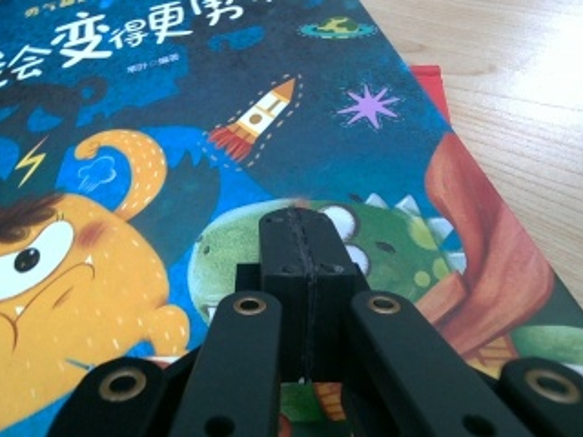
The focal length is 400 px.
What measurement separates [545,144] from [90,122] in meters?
0.181

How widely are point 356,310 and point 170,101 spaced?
0.119m

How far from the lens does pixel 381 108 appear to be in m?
0.136

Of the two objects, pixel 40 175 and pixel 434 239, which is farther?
pixel 40 175

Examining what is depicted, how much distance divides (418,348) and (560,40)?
199 millimetres

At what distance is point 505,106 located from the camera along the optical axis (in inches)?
6.96

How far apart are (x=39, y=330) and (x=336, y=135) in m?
0.101

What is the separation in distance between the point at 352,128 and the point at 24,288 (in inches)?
4.27

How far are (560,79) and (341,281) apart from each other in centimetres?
16.9

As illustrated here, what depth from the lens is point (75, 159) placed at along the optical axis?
0.140 meters

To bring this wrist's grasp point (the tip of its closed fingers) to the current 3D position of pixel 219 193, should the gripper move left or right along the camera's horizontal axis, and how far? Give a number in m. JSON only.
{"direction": "left", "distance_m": 0.021}

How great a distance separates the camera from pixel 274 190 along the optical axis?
0.115 metres

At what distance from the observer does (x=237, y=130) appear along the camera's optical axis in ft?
0.451

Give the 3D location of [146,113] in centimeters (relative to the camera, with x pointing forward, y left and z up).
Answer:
(14.8, 5.6, 4.0)

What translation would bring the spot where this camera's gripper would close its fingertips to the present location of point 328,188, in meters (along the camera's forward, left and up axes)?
(0.000, -0.011, 0.015)

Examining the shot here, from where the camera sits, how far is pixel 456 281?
0.096 meters

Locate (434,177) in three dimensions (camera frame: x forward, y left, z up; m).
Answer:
(0.114, -0.039, 0.011)

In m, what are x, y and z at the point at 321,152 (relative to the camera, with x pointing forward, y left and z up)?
(0.124, -0.009, 0.021)

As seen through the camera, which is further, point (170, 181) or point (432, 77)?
point (432, 77)

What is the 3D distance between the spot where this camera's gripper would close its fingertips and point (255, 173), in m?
0.024

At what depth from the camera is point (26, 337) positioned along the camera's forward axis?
93 millimetres

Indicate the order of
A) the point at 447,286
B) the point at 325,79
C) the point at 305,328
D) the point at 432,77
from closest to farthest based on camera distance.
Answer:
the point at 305,328 < the point at 447,286 < the point at 325,79 < the point at 432,77

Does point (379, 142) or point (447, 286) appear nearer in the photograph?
point (447, 286)

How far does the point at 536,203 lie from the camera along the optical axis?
152 millimetres

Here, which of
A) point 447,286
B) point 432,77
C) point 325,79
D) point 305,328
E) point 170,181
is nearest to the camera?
point 305,328

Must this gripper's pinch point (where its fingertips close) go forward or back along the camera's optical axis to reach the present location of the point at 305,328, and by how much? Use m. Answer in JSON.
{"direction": "back", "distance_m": 0.037}

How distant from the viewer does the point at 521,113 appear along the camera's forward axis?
0.570 ft
